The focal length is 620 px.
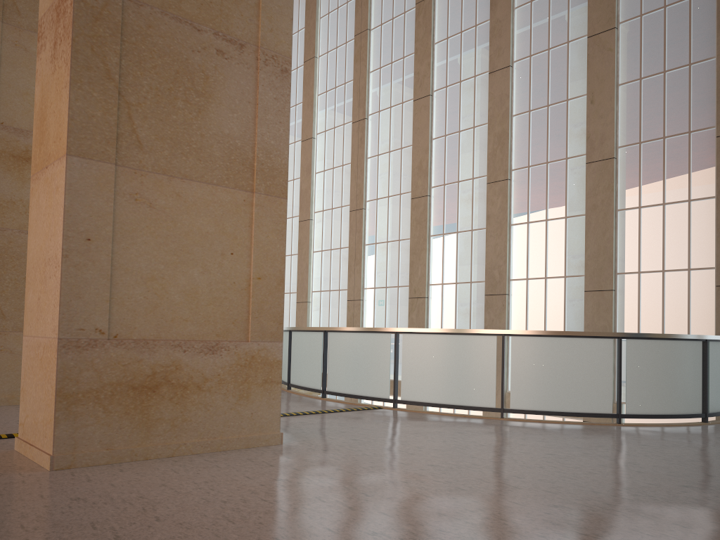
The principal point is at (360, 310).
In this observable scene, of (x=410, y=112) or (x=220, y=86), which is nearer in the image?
(x=220, y=86)

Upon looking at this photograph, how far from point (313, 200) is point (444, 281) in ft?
27.2

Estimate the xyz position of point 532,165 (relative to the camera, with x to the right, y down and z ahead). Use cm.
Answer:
(510, -429, 1839)

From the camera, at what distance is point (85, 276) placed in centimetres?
712

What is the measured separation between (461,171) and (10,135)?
1308cm

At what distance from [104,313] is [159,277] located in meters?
0.81

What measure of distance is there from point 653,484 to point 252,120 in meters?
6.84

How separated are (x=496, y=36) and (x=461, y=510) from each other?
692 inches

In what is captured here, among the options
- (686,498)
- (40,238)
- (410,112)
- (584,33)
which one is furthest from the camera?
(410,112)

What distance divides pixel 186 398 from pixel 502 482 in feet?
13.1

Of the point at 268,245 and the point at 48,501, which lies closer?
the point at 48,501

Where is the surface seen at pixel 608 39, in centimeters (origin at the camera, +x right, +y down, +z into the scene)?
(666, -728, 1667)

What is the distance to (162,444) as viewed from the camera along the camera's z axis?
768 cm

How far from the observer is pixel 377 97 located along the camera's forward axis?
77.7ft

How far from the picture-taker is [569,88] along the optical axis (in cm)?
1763

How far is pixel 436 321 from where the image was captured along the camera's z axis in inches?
824

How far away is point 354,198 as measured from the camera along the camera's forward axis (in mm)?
24187

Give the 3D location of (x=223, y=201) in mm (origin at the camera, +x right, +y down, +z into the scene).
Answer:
(-1833, -1466, 8340)

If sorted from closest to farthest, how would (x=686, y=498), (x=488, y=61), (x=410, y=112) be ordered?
(x=686, y=498) < (x=488, y=61) < (x=410, y=112)

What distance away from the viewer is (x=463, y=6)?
20.7 metres

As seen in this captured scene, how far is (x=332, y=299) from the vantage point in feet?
82.4

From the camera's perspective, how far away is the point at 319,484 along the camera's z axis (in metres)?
6.52

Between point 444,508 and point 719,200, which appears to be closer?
point 444,508
